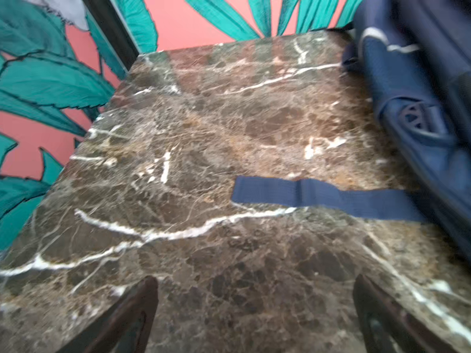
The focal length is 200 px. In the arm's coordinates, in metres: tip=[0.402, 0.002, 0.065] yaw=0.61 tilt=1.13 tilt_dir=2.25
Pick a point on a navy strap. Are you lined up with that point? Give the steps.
Navy strap: at (388, 204)
Where the gripper would land if lowered vertically: (263, 302)
Error right in the picture ≈ 0.101 m
Error up in the picture ≈ 0.060 m
Picture right, in the arm's axes = (cos(yaw), sin(yaw)) = (cos(0.61), sin(0.61)) = (0.820, 0.573)
Picture up, in the arm's axes = (-sin(yaw), cos(yaw)) = (-0.573, 0.820)
Move = error right · picture right + error up · picture up = 0.101 · (0.820, 0.573) + 0.060 · (-0.573, 0.820) = (0.048, 0.107) m
Target = tip + move = (0.402, 0.002) + (0.048, 0.107) = (0.450, 0.109) m
Length of the move = √(0.048² + 0.107²) = 0.117 m
Lined up (within 0.02 m)? 0.117 ≥ 0.02, so no
